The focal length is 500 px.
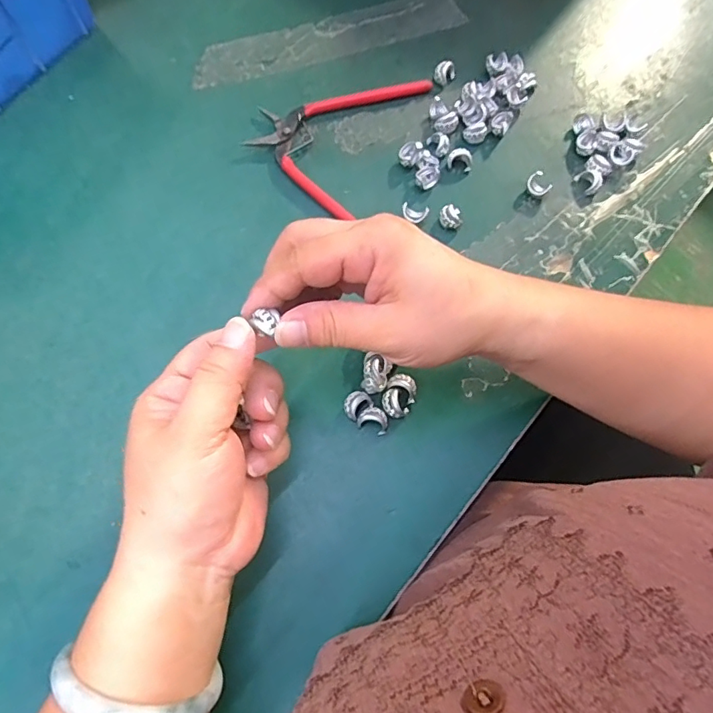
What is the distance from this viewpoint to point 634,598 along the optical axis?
0.539ft

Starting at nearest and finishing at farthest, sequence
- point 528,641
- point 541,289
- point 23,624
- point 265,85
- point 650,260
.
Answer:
point 528,641, point 541,289, point 23,624, point 650,260, point 265,85

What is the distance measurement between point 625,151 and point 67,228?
40.2 centimetres

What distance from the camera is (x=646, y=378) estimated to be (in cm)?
24.8

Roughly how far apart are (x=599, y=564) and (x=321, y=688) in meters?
0.120

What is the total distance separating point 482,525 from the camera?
281 mm

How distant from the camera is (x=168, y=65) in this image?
39.2cm

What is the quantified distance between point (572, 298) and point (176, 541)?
0.204 meters

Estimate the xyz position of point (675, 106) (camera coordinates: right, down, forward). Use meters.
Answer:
(0.249, -0.196, 0.390)

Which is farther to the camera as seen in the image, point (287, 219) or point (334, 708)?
point (287, 219)

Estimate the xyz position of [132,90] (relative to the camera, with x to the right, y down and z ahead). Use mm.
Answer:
(-172, -204, 383)

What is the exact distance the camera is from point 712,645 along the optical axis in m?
0.145

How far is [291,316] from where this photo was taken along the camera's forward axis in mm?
222

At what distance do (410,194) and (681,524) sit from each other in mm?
264

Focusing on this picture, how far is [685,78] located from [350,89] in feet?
0.875

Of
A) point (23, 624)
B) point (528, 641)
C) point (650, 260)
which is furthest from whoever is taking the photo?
point (650, 260)

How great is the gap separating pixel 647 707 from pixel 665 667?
13mm

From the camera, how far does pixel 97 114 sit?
37.5 centimetres

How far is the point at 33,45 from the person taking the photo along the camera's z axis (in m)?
0.366

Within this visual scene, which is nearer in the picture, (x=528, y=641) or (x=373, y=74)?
(x=528, y=641)

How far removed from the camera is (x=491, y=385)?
1.037ft

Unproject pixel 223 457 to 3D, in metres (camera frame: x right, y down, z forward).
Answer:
(-0.054, 0.041, 0.202)

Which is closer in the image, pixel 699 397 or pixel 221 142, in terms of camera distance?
pixel 699 397
